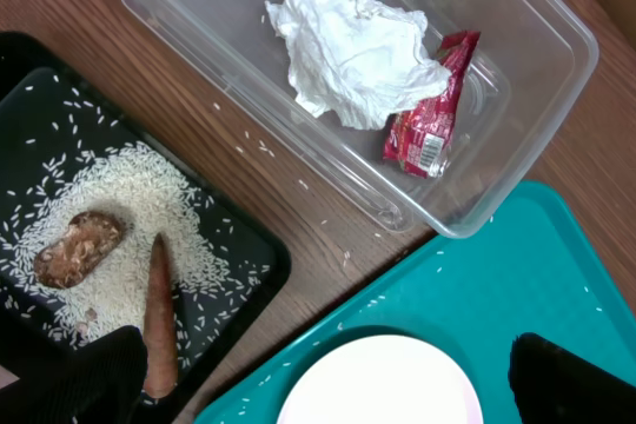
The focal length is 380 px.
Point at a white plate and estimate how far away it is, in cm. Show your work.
Location: (388, 381)
Edges: (299, 379), (468, 379)
Size in pixels = 468 - 299 = 169 px
Real size ≈ 15.3 cm
Distance from the camera = focal length * real size / size in pixels = 380 * 15.3 / 169 = 34.4 cm
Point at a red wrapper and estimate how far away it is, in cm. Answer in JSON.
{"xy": [418, 139], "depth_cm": 33.4}
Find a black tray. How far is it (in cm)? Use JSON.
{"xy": [2, 112], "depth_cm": 29.2}
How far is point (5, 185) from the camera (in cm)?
29.1
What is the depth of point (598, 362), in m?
0.387
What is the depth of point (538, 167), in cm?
38.2
